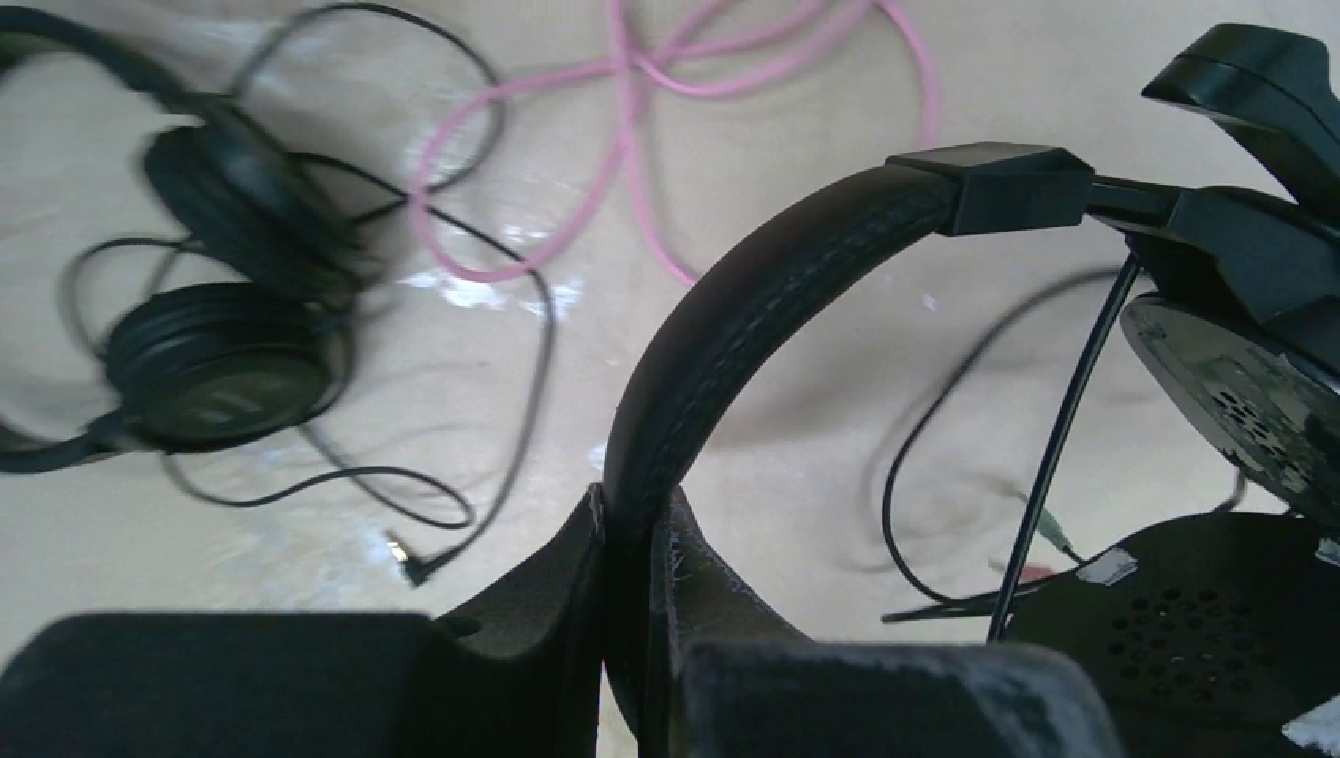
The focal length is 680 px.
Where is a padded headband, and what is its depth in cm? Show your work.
Location: (983, 188)
Opposite edges: (607, 454), (1027, 145)
Apparent size = √((1027 − 607)² + (454 − 145)²) = 521 px
Real size ≈ 8.6 cm
Distance = focal length × real size ÷ apparent size = 680 × 8.6 ÷ 521 = 11.2 cm
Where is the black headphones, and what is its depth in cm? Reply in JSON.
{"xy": [229, 356], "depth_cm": 22.3}
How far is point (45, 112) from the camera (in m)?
0.25
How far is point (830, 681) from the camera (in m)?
0.03
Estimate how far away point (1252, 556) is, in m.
0.17
